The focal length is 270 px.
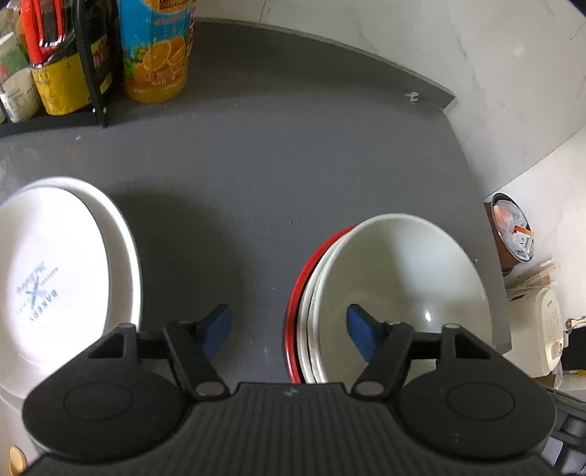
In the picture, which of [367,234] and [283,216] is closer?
[367,234]

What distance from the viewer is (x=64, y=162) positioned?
0.224m

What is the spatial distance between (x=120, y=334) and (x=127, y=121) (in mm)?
294

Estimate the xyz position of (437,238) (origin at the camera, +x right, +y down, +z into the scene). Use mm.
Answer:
(111, -7, 185)

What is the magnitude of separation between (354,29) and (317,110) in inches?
7.48

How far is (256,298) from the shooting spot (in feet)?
0.797

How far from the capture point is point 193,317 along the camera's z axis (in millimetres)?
221

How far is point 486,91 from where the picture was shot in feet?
1.414

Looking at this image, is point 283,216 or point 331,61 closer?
point 283,216

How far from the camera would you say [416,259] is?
19.7cm

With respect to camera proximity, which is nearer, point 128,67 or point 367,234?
point 367,234

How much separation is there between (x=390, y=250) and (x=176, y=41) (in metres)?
0.302

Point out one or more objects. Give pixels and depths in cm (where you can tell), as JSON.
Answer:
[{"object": "orange juice bottle", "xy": [158, 55], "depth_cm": 21.6}, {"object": "grey counter", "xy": [275, 164], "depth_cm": 29.7}, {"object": "red bowl", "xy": [295, 293]}, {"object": "white appliance", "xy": [549, 329]}]

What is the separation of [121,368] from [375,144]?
0.394 m

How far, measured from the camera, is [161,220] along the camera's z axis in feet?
0.787

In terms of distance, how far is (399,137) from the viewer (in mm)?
389

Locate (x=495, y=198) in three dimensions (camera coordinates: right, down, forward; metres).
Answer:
(0.640, -0.153, 0.668)

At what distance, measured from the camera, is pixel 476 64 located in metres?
0.369
